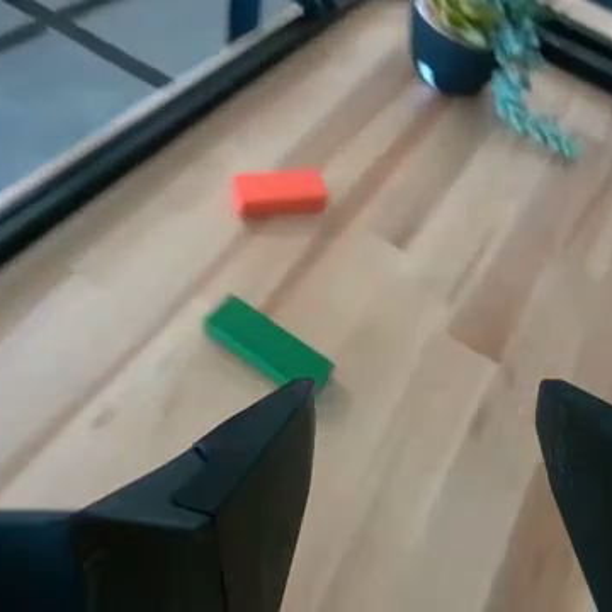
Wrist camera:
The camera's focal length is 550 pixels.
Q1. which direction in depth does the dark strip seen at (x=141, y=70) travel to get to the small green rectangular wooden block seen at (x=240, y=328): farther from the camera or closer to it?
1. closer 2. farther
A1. 1.

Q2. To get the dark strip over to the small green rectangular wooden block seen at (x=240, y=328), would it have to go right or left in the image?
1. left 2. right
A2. 2.

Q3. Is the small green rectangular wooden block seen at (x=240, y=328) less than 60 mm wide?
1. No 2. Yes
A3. 2.

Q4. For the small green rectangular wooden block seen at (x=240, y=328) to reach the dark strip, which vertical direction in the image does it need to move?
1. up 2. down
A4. 1.

